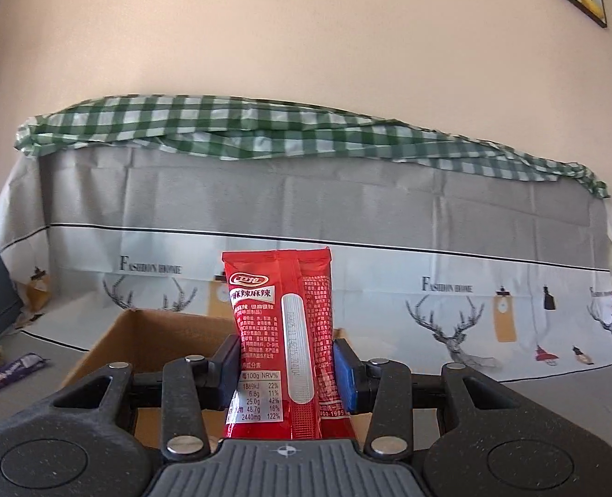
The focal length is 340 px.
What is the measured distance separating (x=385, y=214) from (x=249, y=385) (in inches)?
24.41

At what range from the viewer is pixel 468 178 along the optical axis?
0.723 metres

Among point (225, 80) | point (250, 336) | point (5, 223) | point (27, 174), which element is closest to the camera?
point (250, 336)

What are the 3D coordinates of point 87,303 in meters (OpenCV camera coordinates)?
(-0.432, 0.106, 0.578)

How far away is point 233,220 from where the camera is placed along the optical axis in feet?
2.139

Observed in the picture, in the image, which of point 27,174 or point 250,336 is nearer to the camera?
point 250,336

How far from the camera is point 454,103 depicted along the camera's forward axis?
0.792 metres

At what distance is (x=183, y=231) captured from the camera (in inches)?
25.19

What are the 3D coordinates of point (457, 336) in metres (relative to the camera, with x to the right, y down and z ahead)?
(0.320, 0.181, 0.661)

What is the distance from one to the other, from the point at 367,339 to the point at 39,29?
123.2cm

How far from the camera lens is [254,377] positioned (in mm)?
116

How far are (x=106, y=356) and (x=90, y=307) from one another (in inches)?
12.85

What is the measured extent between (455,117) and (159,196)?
2.417ft

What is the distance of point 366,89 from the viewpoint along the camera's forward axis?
2.528 ft

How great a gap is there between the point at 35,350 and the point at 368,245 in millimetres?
650

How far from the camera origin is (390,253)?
0.692 meters

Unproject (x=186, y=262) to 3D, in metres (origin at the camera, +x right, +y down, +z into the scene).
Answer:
(-0.232, 0.025, 0.642)

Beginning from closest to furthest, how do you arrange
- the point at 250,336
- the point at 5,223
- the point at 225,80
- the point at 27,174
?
the point at 250,336 < the point at 5,223 < the point at 27,174 < the point at 225,80

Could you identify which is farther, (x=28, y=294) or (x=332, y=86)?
(x=332, y=86)

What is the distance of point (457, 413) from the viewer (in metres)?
0.064

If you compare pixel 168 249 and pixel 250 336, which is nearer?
pixel 250 336

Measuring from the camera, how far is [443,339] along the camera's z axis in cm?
65.2
